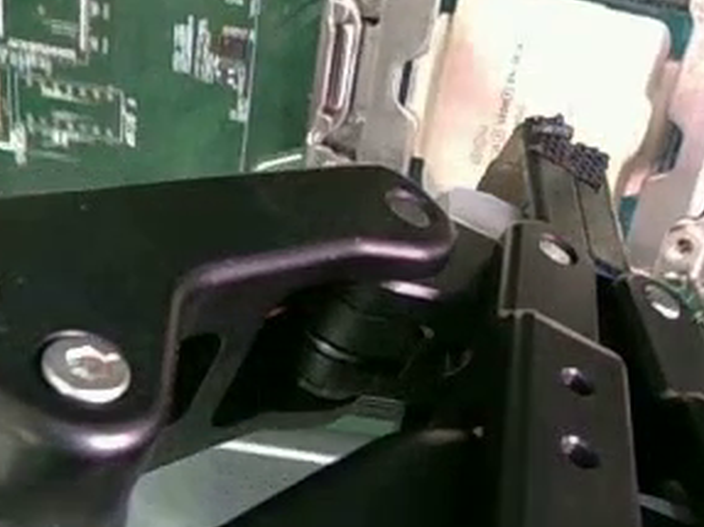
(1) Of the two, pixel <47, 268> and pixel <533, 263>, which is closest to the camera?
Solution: Pixel <47, 268> is nearer the lens.
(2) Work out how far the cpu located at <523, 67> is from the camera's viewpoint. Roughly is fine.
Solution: About 170 mm from the camera.
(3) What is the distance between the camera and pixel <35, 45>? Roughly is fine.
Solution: Approximately 186 mm.
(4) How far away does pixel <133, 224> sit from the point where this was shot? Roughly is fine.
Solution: I'd estimate 91 mm.
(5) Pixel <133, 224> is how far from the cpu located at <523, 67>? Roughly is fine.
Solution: It's about 98 mm.
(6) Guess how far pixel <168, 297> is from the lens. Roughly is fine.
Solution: Its depth is about 85 mm.
